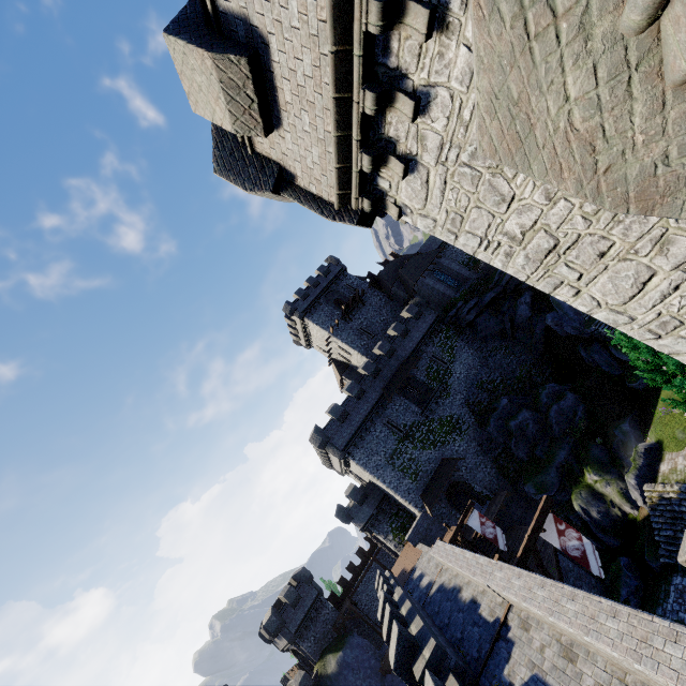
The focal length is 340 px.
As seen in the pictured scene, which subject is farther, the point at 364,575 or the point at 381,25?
the point at 364,575

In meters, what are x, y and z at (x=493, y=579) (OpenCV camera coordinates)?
(5.64, 8.84, 12.84)

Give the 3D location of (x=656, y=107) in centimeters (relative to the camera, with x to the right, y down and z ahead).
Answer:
(189, -141, 206)

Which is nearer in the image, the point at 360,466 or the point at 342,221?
the point at 342,221

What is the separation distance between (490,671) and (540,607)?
14.2 feet

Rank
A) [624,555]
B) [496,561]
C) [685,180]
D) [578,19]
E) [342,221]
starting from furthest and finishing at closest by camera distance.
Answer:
[624,555] → [496,561] → [342,221] → [685,180] → [578,19]

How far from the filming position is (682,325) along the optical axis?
16.8 feet

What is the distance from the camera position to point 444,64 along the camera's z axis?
445 centimetres

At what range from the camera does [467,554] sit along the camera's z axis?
16375 millimetres

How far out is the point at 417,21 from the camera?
164 inches

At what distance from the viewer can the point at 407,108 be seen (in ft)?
16.5

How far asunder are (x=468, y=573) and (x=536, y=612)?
5.82 meters

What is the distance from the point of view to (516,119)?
256 cm

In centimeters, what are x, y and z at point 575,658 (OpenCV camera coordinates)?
(604, 822, 893)

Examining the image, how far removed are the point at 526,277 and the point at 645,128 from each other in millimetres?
4368

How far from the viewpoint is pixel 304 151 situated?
6680 mm

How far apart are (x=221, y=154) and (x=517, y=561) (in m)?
17.0

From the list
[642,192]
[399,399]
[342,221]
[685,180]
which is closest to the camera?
[685,180]

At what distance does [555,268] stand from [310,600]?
46.5 m

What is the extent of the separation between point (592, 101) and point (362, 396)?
3526cm

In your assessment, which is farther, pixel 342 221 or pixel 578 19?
pixel 342 221

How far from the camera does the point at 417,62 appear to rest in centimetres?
463

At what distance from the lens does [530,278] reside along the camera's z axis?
6238mm
